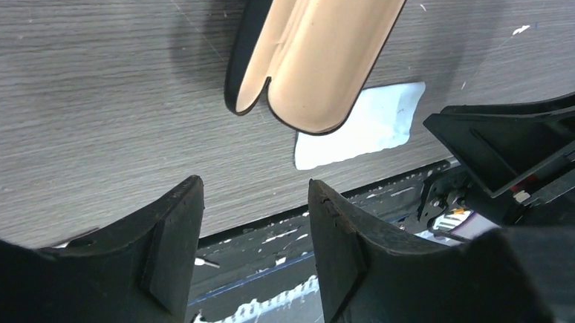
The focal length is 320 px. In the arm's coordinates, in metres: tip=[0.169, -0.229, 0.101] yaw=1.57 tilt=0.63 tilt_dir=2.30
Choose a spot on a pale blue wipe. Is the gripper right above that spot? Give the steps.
Pale blue wipe: at (374, 130)
Going straight down, the gripper lands at: (193, 121)
Error right in the image ≈ 0.174 m
Error up in the image ≈ -0.042 m
Image right, in the arm's axes = (cos(yaw), sin(yaw)) = (cos(1.57), sin(1.57)) = (0.001, 1.000)
Image up, in the arm's axes = (-sin(yaw), cos(yaw)) = (-1.000, 0.001)
Move = error right × image right + error up × image up = 0.174 × (0.001, 1.000) + (-0.042) × (-1.000, 0.001) = (0.042, 0.174) m
New position = tip + move = (0.169, -0.229) + (0.042, 0.174) = (0.211, -0.055) m
Distance to move = √(0.042² + 0.174²) = 0.179 m
Lined up (within 0.02 m)? 0.179 ≥ 0.02, so no
